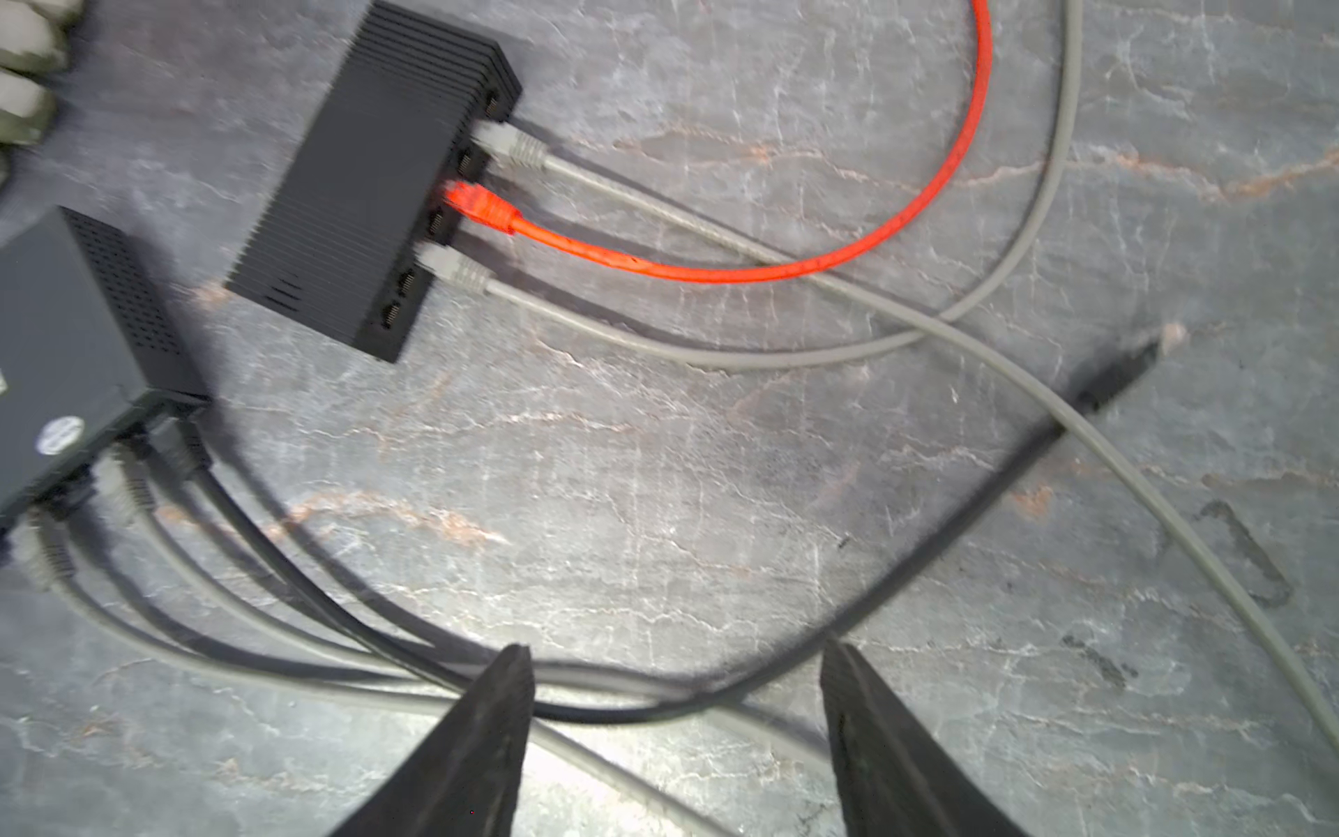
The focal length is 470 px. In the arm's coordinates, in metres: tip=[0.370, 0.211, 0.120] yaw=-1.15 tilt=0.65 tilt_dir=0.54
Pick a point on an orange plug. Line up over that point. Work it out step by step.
Orange plug: at (482, 207)
Spot straight below the gripper: (692, 578)
Offset right in the image: about -0.090 m
Offset up in the image: about 0.149 m
Image right, in the arm's axes = (cos(yaw), sin(yaw)) = (cos(-1.15), sin(-1.15)) = (0.408, -0.913)
Image up, in the arm's axes = (-sin(yaw), cos(yaw)) = (0.913, 0.408)
Move = offset right * image right + offset up * image up = -0.090 * (0.408, -0.913) + 0.149 * (0.913, 0.408) = (0.099, 0.143) m
Goal = tip + move = (0.370, 0.211) + (0.099, 0.143) = (0.469, 0.354) m
Length of the move = sqrt(0.099^2 + 0.143^2) = 0.174 m
Already lined up (within 0.02 m)? 0.174 >= 0.02, so no
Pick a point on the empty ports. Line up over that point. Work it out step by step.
Empty ports: at (391, 316)
Spot straight below the gripper: (692, 578)
Offset right in the image: about -0.132 m
Offset up in the image: about 0.105 m
Image right, in the arm's axes = (cos(yaw), sin(yaw)) = (cos(-1.15), sin(-1.15)) = (0.408, -0.913)
Image up, in the arm's axes = (-sin(yaw), cos(yaw)) = (0.913, 0.408)
Move = offset right * image right + offset up * image up = -0.132 * (0.408, -0.913) + 0.105 * (0.913, 0.408) = (0.042, 0.163) m
Goal = tip + move = (0.370, 0.211) + (0.042, 0.163) = (0.412, 0.374) m
Length of the move = sqrt(0.042^2 + 0.163^2) = 0.168 m
Already lined up (within 0.02 m)? 0.168 >= 0.02, so no
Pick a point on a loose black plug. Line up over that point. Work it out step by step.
Loose black plug: at (1118, 372)
Spot straight below the gripper: (692, 578)
Offset right in the image: about 0.179 m
Offset up in the image: about 0.079 m
Image right, in the arm's axes = (cos(yaw), sin(yaw)) = (cos(-1.15), sin(-1.15)) = (0.408, -0.913)
Image up, in the arm's axes = (-sin(yaw), cos(yaw)) = (0.913, 0.408)
Move = offset right * image right + offset up * image up = 0.179 * (0.408, -0.913) + 0.079 * (0.913, 0.408) = (0.145, -0.131) m
Goal = tip + move = (0.370, 0.211) + (0.145, -0.131) = (0.515, 0.080) m
Length of the move = sqrt(0.145^2 + (-0.131)^2) = 0.195 m
Already lined up (within 0.02 m)? 0.195 >= 0.02, so no
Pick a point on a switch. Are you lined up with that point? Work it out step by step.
Switch: at (370, 174)
Spot straight below the gripper: (692, 578)
Offset right in the image: about -0.137 m
Offset up in the image: about 0.160 m
Image right, in the arm's axes = (cos(yaw), sin(yaw)) = (cos(-1.15), sin(-1.15)) = (0.408, -0.913)
Image up, in the arm's axes = (-sin(yaw), cos(yaw)) = (0.913, 0.408)
Move = offset right * image right + offset up * image up = -0.137 * (0.408, -0.913) + 0.160 * (0.913, 0.408) = (0.090, 0.190) m
Goal = tip + move = (0.370, 0.211) + (0.090, 0.190) = (0.460, 0.401) m
Length of the move = sqrt(0.090^2 + 0.190^2) = 0.210 m
Lined up (within 0.02 m)? 0.210 >= 0.02, so no
